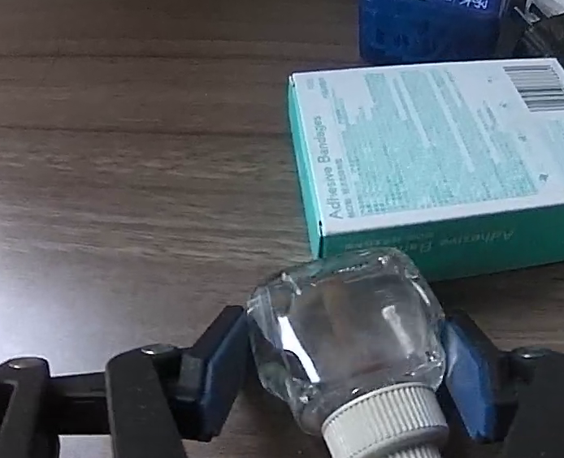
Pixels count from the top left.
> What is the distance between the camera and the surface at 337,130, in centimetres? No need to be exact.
approximately 18 cm
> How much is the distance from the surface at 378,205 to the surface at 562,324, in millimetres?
approximately 69 mm
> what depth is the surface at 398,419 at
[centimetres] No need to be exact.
approximately 12 cm
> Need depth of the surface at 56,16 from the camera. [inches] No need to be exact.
approximately 11 in
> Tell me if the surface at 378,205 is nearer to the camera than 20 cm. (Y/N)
Y
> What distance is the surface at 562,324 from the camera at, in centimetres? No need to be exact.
approximately 17 cm
